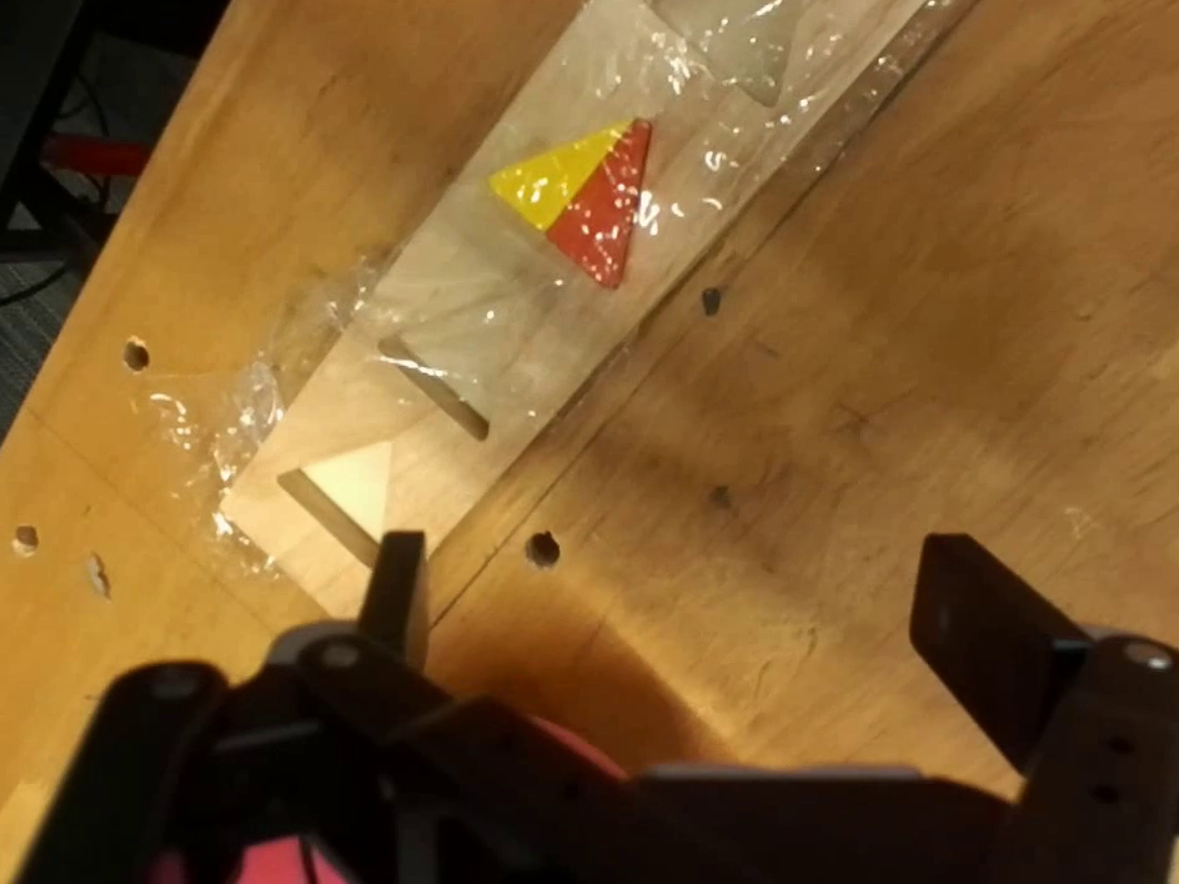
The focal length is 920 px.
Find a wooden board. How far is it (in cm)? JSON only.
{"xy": [478, 338], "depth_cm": 21.6}
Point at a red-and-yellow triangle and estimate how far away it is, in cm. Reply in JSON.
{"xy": [573, 189], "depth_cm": 18.8}
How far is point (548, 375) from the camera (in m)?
0.21
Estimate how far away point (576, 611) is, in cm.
24.2
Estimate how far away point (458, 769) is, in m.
0.09
